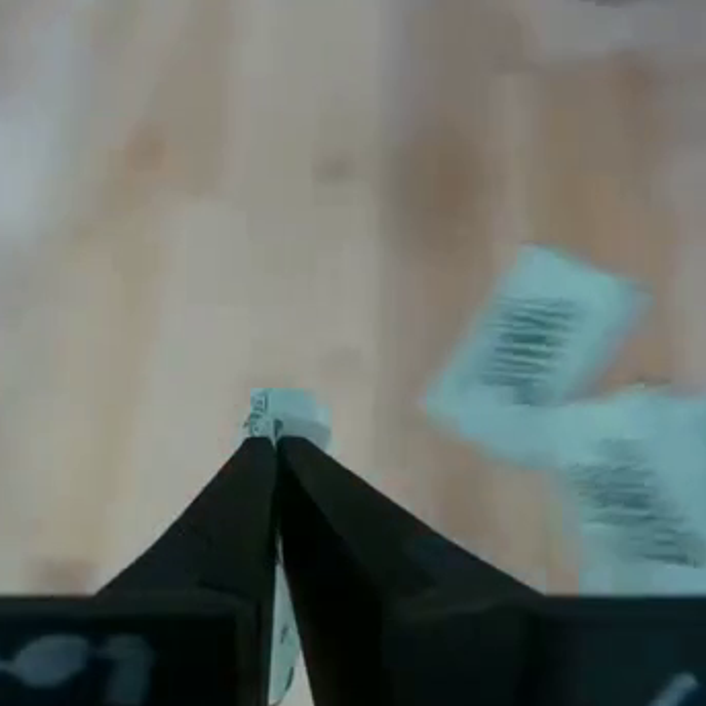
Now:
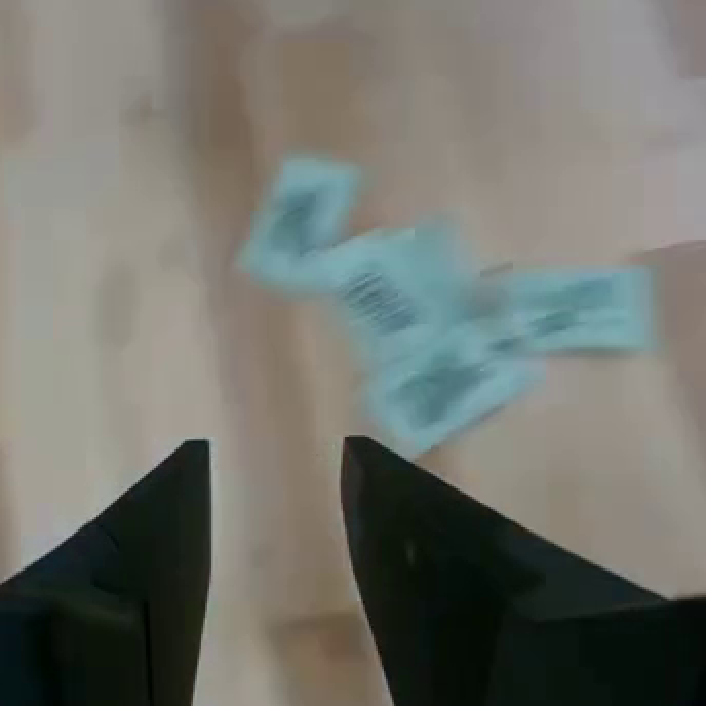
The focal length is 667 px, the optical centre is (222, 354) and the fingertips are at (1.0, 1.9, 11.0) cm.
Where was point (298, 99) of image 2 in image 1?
[564, 161]
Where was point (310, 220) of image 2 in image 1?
[546, 354]
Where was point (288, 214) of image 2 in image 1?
[513, 334]
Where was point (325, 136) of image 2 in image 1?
[594, 223]
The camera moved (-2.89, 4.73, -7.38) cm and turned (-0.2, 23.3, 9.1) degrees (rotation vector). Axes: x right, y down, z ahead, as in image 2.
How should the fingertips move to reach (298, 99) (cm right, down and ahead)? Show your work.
In image 1: (564, 161)
Lens distortion: small
Without the rotation = (564, 161) rotated by (0.2, -23.3, -9.1) degrees = (238, 152)
Disparity in x = 238 - 298 = -60 px
Pixels from centre = 238 - 222 = 16 px
Depth = (focal length · move right - pixels from centre · move ahead) / disparity = (667 · (-2.89) - 16 · (-7.38)) / (-60) = (-1927.63 - (-118.08)) / (-60) = -1809.55 / (-60) = 30.2 cm
Right of the camera = (x - centre x) · depth / focal length = (298 - 222) · 30.2 / 667 = 3.4 cm
Down from the camera = (y - centre y) · depth / focal length = (99 - 354) · 30.2 / 667 = -11.5 cm
Offset = (right, down, depth) - fingertips = (3.4, -11.5, 30.2) - (1.0, 1.9, 11.0) = (2.4, -13.4, 19.2) cm
Would closing now pinch that exact spot? no
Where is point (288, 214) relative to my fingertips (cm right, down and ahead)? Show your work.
In image 1: (513, 334)
Lens distortion: small
Without the rotation = (513, 334) rotated by (0.2, -23.3, -9.1) degrees = (220, 312)
Disparity in y = 312 - 214 = 98 px
Pixels from centre = 312 - 354 = -42 px
Depth = (focal length · move down - pixels from centre · move ahead) / disparity = (667 · 4.73 - (-42) · (-7.38)) / 98 = (3154.91 - 309.96) / 98 = 2844.95 / 98 = 29.0 cm
Right of the camera = (x - centre x) · depth / focal length = (288 - 222) · 29.0 / 667 = 2.9 cm
Down from the camera = (y - centre y) · depth / focal length = (214 - 354) · 29.0 / 667 = -6.1 cm
Offset = (right, down, depth) - fingertips = (2.9, -6.1, 29.0) - (1.0, 1.9, 11.0) = (1.9, -8.0, 18.0) cm
Would closing now pinch that exact spot? no
